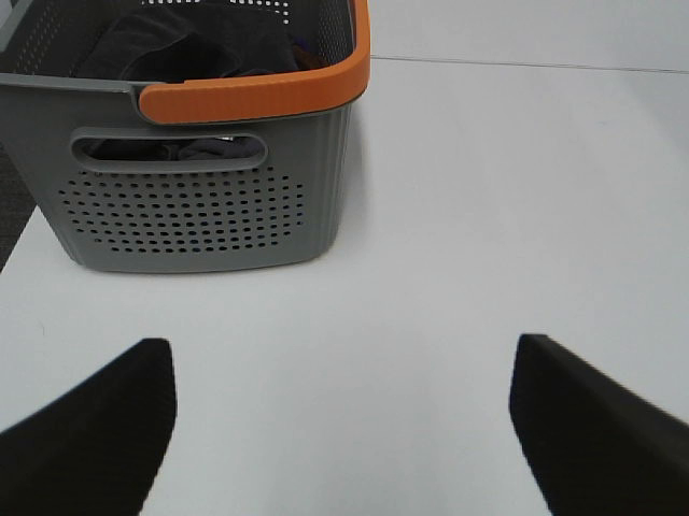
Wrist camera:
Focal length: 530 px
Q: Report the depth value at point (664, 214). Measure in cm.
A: 54.0 cm.
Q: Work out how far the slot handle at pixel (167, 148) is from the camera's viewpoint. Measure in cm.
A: 40.3 cm.
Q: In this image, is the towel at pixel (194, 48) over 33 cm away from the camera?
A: Yes.
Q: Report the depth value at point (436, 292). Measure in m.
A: 0.457 m.
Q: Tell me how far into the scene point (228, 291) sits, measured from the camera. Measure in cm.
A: 44.6 cm.
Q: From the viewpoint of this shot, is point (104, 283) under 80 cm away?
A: Yes.
